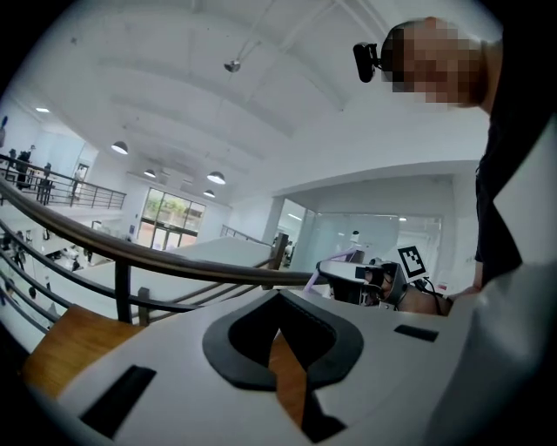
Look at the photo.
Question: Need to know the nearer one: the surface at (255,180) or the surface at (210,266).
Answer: the surface at (210,266)

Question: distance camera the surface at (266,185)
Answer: ~3.44m

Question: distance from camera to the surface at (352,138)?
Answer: ~1.49m

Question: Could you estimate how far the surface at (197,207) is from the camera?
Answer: ~6.60m

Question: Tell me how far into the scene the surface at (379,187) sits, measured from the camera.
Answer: ~2.37m

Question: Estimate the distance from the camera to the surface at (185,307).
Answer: ~0.46m

